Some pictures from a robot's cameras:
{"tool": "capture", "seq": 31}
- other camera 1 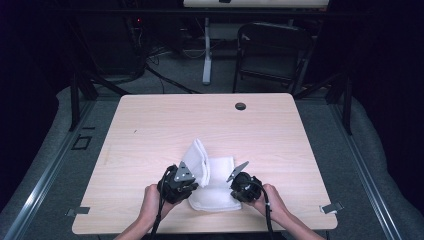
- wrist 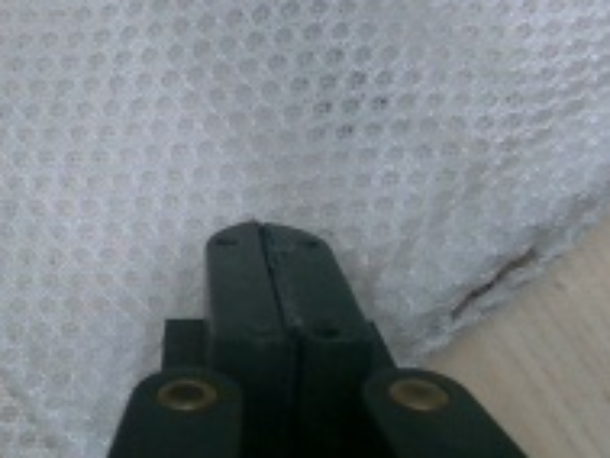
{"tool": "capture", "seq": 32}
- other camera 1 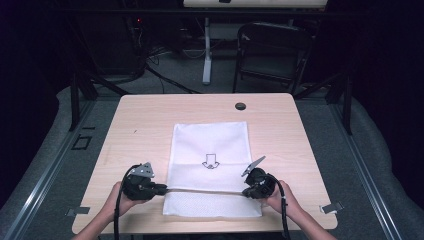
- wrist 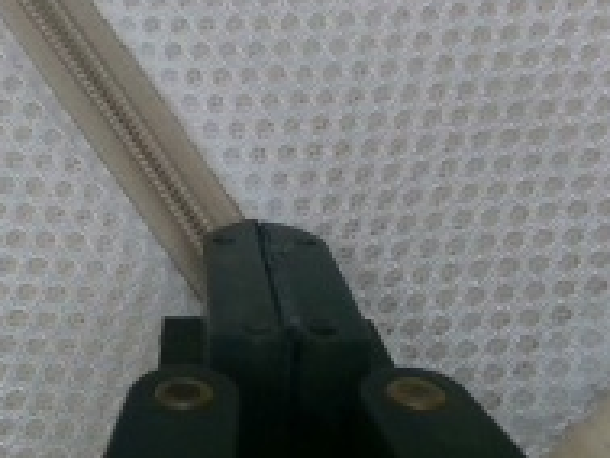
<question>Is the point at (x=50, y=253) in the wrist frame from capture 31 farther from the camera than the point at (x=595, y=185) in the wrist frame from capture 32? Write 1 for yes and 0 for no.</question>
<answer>0</answer>
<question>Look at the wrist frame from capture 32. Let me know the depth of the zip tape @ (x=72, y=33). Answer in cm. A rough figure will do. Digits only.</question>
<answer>12</answer>
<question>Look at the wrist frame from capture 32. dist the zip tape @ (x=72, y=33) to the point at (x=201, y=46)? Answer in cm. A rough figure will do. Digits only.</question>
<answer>2</answer>
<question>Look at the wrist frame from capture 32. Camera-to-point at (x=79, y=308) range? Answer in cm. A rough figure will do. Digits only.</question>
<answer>11</answer>
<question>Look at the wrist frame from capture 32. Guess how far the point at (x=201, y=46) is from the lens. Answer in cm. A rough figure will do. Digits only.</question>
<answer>12</answer>
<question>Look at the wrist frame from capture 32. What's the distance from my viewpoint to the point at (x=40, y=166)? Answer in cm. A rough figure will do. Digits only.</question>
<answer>11</answer>
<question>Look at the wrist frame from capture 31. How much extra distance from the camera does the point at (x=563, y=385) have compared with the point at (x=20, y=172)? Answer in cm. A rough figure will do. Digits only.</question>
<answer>2</answer>
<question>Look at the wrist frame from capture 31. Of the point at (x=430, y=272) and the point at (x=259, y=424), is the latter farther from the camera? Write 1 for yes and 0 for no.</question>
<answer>0</answer>
